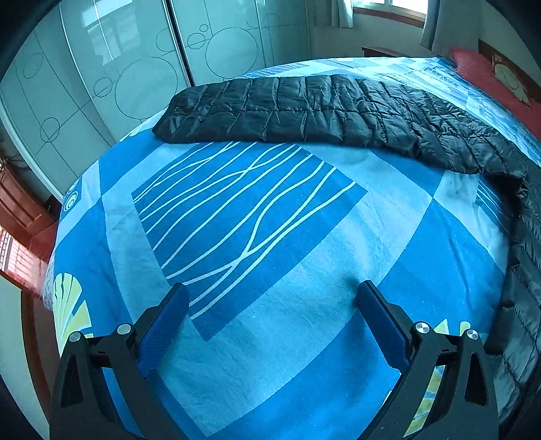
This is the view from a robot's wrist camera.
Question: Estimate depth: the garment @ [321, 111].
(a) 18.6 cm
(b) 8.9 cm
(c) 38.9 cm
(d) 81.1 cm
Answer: (a)

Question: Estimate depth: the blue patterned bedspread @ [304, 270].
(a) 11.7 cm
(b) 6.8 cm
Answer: (a)

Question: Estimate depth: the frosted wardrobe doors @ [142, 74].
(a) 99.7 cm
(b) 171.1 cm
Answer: (a)

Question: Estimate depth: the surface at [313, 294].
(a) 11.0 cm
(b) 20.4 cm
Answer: (a)

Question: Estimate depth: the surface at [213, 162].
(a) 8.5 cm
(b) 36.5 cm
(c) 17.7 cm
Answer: (c)

